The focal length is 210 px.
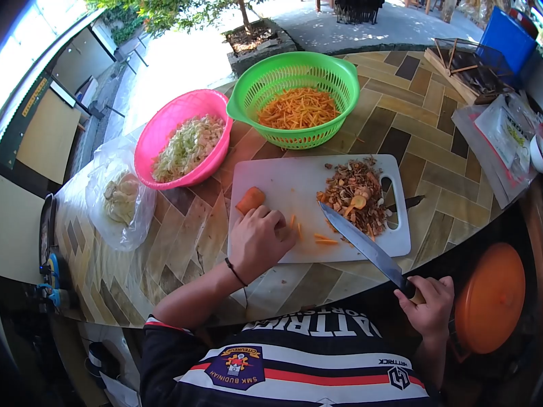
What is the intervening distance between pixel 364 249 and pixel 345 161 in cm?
20.5

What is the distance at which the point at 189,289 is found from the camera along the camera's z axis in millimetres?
284

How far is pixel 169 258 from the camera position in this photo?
1.305 ft

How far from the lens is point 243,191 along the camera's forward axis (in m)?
0.406

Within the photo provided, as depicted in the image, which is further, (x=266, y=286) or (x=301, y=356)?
(x=266, y=286)

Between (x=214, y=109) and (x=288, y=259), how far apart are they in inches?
14.80

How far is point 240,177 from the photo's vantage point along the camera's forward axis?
0.412m

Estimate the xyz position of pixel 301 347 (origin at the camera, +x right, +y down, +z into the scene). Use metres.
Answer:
(0.032, 0.172, 0.205)

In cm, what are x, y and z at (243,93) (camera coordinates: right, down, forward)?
(-5.6, -21.0, 35.9)

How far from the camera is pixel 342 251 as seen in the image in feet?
1.109

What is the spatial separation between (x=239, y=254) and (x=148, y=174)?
0.947 ft

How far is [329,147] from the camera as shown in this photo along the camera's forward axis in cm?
40.5

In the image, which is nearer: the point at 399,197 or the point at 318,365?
the point at 318,365

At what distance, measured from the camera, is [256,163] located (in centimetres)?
41.1

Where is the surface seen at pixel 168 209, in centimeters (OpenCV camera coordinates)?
(-23.3, 1.4, 43.3)

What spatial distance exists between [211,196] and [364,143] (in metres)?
0.338

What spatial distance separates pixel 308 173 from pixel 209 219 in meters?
0.217

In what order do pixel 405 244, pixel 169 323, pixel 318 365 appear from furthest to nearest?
pixel 405 244
pixel 169 323
pixel 318 365

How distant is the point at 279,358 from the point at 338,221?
176mm

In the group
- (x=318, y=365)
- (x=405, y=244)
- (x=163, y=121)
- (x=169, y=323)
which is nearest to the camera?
(x=318, y=365)

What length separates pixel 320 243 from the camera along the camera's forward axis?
34.8 centimetres

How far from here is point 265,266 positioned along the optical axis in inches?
11.62
